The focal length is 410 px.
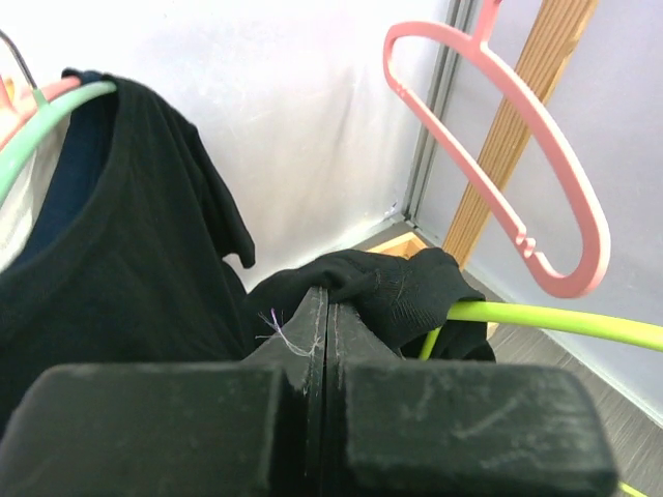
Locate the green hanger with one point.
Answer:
(549, 319)

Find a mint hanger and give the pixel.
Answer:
(41, 114)

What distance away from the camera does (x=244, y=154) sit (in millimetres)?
561

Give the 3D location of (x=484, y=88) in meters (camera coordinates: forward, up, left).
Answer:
(0.673, 0.270, -0.255)

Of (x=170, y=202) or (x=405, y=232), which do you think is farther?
(x=405, y=232)

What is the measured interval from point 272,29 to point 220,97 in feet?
0.332

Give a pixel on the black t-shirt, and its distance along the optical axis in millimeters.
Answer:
(399, 285), 137 millimeters

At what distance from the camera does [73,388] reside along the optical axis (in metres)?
0.033

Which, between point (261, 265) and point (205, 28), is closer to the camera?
point (205, 28)

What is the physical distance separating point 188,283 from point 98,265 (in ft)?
0.388

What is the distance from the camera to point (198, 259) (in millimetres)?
357

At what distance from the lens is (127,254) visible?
250mm

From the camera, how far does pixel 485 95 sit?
0.677 meters

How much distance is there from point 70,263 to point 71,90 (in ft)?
0.347

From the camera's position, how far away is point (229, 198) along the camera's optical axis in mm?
444

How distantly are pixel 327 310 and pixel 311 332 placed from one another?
0.067ft

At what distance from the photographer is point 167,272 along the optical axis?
298mm

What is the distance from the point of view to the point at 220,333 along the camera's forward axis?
15.28 inches

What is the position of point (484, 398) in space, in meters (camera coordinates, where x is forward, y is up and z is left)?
(0.033, -0.012, -0.012)

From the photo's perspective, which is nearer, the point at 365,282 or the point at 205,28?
the point at 365,282
